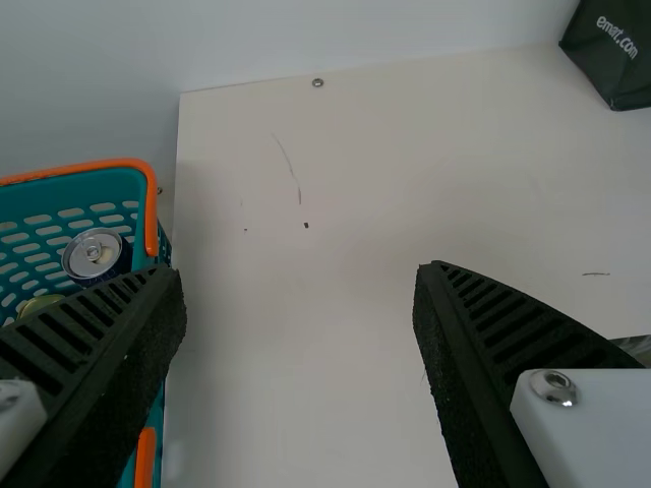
<question>Please determine how far apart pixel 206,339 and pixel 122,105 are. [centimeters] Tell me briefly.</question>
<answer>~33.6 cm</answer>
<question>What's the depth to pixel 467,392, in centimeters? Answer in a sentence.</question>
<answer>The depth is 7.6 cm.</answer>
<question>what depth is pixel 206,339 at
[centimeters] Tell me briefly.</question>
<answer>Depth: 32.8 cm.</answer>
<question>Is it the case that pixel 366,208 lies farther from the camera than pixel 563,405? Yes or no?</question>
<answer>yes</answer>
<question>Tell me if pixel 122,105 is beyond 90 cm from the camera. Yes or no?</question>
<answer>no</answer>
<question>Camera distance of pixel 433,59, in centimeters? Tell me briefly.</question>
<answer>Around 50.0 cm.</answer>
<question>How far apart are pixel 563,405 and pixel 467,392 in real space, point to point, in centimeters? Tell me briefly.</question>
<answer>Around 1.7 cm.</answer>
<question>Tell me the distance from the viewpoint to pixel 195,195. [centimeters] Answer in a sentence.</question>
<answer>The depth is 40.6 cm.</answer>
